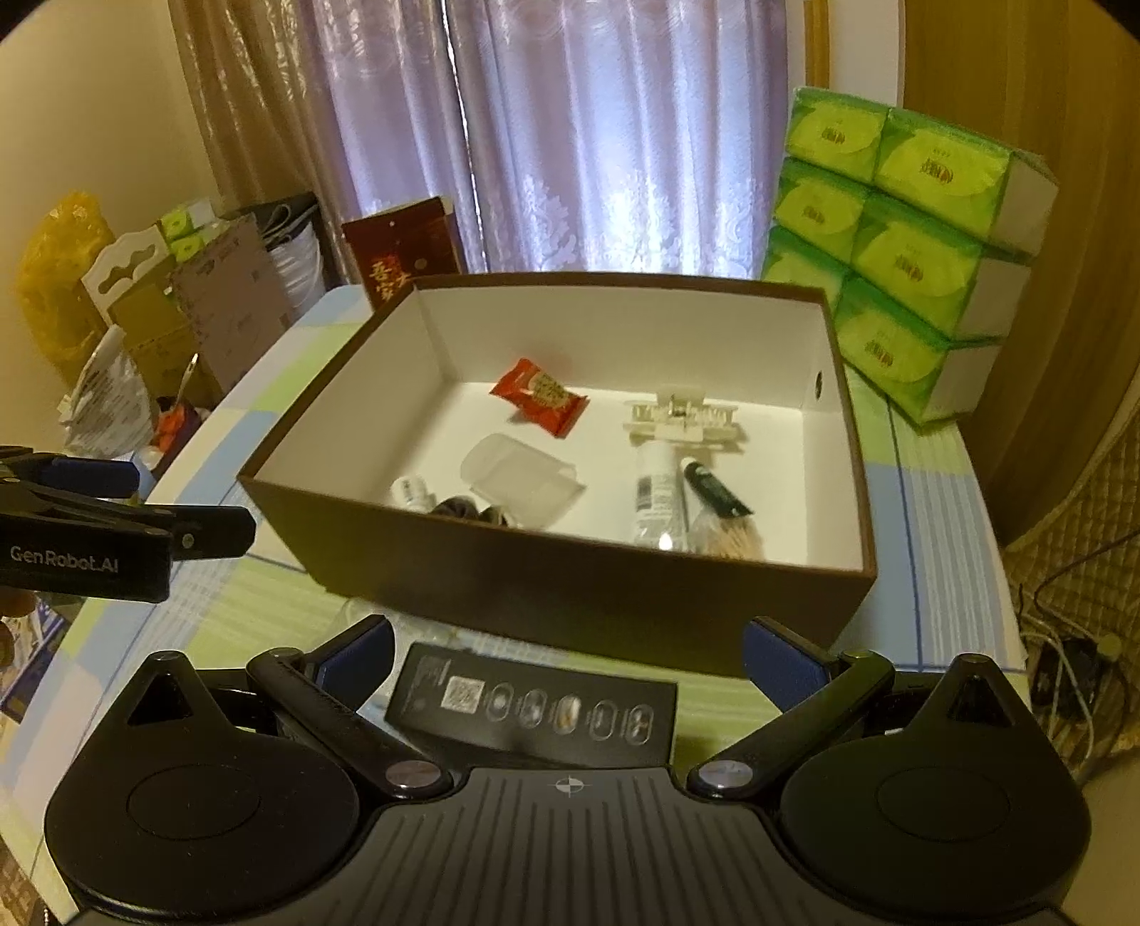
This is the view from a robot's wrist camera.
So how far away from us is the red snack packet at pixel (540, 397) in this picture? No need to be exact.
approx. 43 centimeters
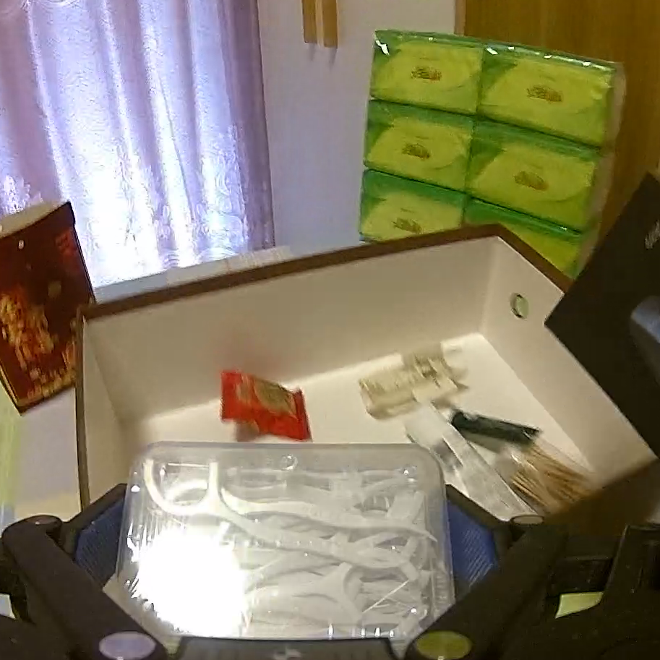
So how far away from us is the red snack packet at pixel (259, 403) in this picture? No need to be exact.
approx. 39 centimeters
